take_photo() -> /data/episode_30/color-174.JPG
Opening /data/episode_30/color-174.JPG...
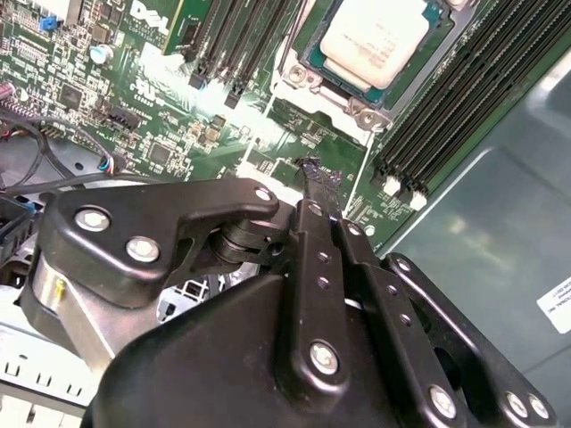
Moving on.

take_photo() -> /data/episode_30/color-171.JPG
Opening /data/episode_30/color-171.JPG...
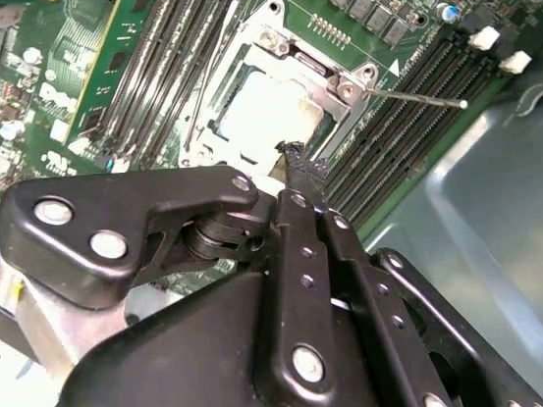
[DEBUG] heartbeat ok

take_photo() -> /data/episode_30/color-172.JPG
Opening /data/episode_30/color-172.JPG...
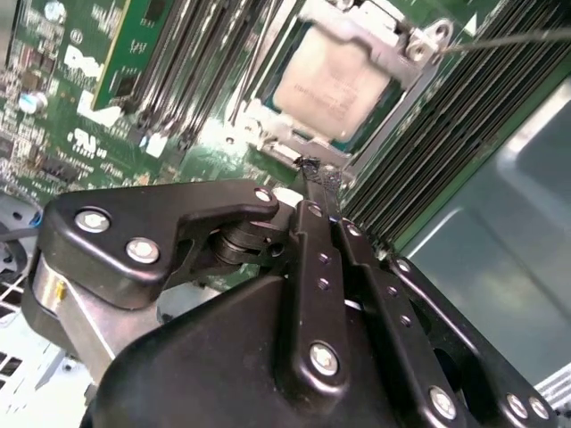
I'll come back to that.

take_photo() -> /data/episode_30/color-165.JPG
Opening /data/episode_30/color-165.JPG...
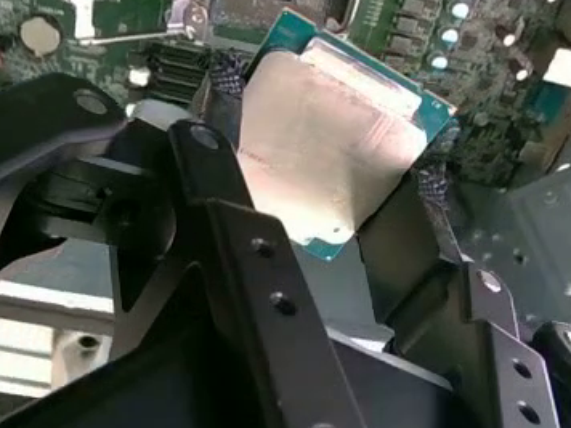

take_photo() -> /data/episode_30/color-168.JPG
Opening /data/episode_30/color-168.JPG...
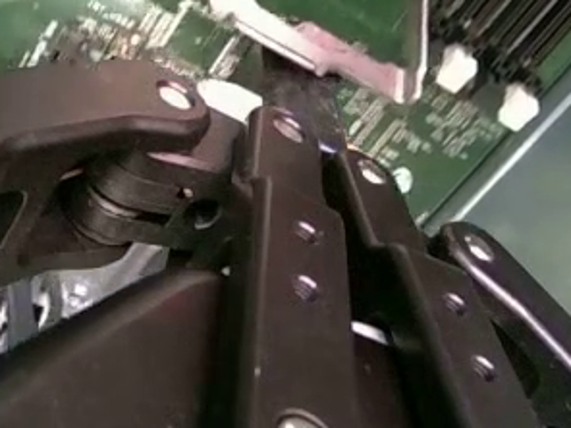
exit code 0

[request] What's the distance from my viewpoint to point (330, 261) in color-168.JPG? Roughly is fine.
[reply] about 93 mm
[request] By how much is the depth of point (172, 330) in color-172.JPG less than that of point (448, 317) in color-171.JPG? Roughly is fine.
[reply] 42 mm
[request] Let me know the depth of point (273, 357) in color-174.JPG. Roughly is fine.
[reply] about 65 mm
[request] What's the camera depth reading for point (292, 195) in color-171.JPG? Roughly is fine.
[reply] about 124 mm
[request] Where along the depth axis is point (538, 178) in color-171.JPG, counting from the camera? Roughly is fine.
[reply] about 160 mm
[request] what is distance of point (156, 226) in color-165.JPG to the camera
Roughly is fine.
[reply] about 108 mm
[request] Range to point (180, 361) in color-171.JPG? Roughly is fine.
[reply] about 60 mm
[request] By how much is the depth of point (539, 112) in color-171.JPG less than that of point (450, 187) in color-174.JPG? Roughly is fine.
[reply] 42 mm
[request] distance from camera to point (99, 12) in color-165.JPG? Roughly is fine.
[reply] about 319 mm
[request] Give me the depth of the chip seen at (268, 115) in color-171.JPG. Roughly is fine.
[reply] about 199 mm
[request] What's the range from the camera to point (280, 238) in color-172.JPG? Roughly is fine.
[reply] about 115 mm
